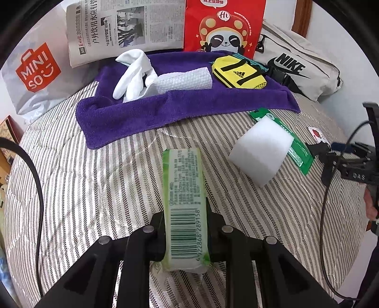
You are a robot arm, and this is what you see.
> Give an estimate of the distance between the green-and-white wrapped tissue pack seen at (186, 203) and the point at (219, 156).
88 mm.
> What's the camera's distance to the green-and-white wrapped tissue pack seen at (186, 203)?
86 mm.
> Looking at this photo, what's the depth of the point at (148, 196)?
129 mm.
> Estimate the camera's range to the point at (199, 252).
70 mm.
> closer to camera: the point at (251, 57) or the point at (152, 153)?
The point at (152, 153).
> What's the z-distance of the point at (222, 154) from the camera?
160 mm.
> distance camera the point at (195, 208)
84 mm.
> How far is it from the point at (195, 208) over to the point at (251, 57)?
478 mm.
